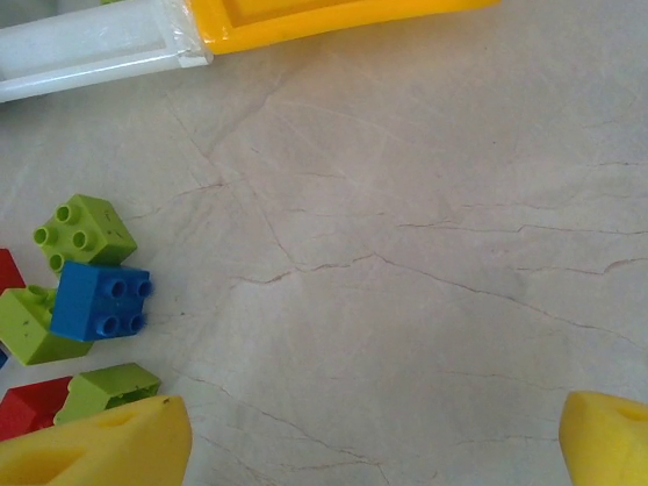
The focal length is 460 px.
The up/down offset of the white bin @ (88, 43) from the tool axis, in the gripper's frame, is 6.5 centimeters up.
In the wrist camera view, aligning the jaws with the orange-yellow bin @ (249, 6) takes a move of 4.7 centimeters left and 7.8 centimeters up.
The arm's lateral step to align the jaws with the blue brick @ (99, 305) is 11.7 centimeters left.
Relative to the gripper, the white bin @ (88, 43) is on the left.
From the viewpoint of this photo, the white bin @ (88, 43) is 19.5 centimeters away.
